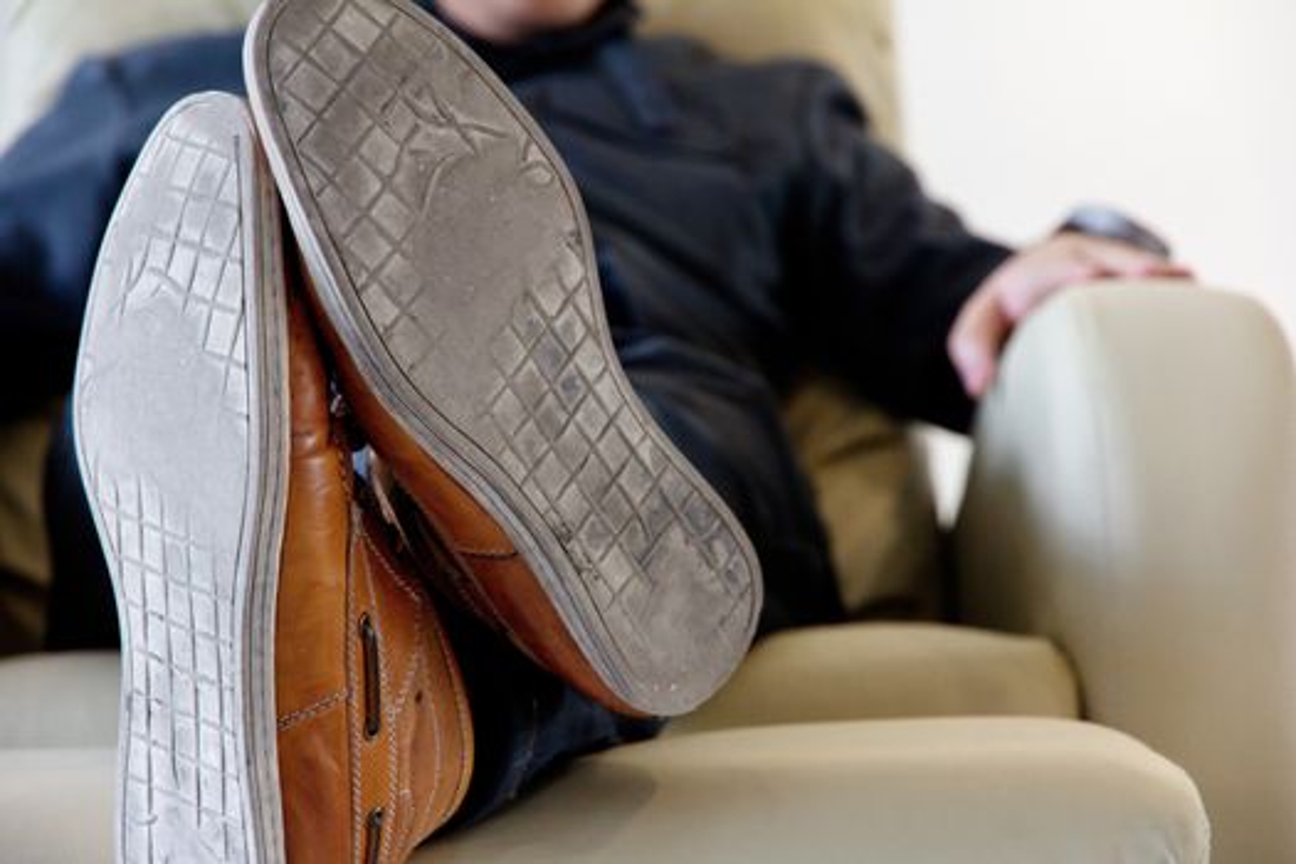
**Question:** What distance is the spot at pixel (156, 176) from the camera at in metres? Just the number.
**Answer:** 1.51

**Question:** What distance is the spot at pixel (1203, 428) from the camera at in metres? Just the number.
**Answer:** 1.82

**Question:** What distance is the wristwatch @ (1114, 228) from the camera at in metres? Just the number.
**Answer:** 2.03

